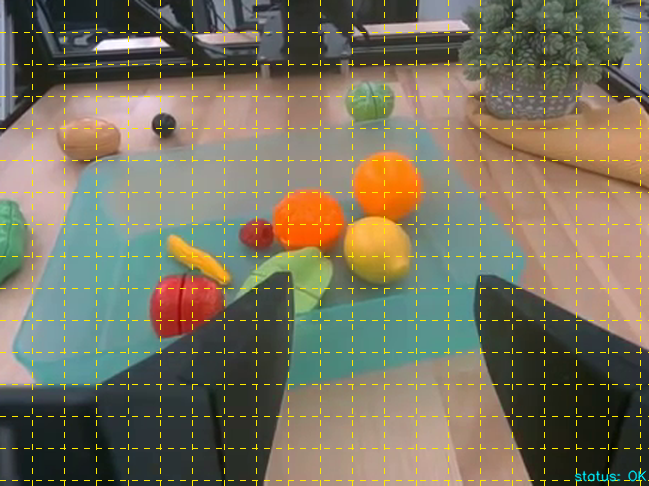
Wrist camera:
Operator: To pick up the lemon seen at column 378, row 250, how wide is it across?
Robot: 4.3 cm.
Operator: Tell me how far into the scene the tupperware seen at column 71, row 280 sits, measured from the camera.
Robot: 26.2 cm.
